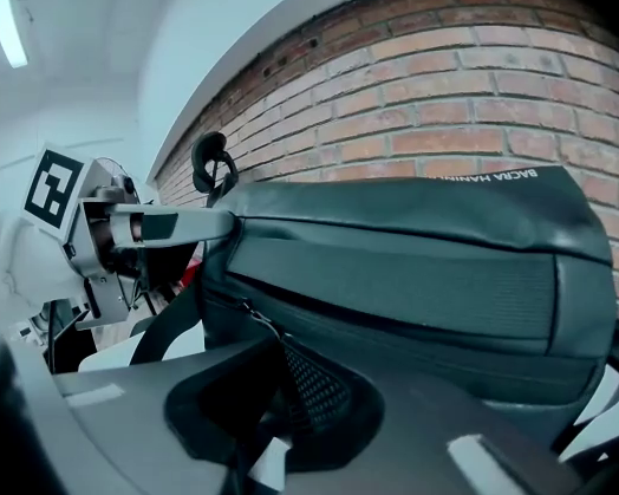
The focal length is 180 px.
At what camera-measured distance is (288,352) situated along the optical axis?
0.092 m

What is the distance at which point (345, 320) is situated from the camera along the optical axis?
102 millimetres

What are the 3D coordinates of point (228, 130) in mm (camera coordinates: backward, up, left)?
(-639, 513, 336)

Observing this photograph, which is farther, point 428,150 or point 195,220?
point 428,150

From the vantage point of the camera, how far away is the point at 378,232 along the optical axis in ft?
0.352

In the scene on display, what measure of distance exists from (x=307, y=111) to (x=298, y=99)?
55 mm

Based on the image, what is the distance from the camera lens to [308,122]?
0.437 metres

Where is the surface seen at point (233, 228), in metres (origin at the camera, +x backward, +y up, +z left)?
(-0.145, 0.017, 0.066)

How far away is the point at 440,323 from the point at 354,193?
88 mm

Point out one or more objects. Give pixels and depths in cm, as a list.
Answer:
- bag (414, 269): 9.1 cm

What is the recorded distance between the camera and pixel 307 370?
78 millimetres

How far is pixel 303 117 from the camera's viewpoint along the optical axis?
1.448 feet

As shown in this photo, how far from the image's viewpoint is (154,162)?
1.105 m

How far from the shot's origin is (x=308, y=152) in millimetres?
470

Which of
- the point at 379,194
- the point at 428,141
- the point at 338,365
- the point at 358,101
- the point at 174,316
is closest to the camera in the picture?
the point at 338,365

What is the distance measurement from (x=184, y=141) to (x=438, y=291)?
1427 mm

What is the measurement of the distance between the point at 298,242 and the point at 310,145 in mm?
438

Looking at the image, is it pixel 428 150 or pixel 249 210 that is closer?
pixel 249 210
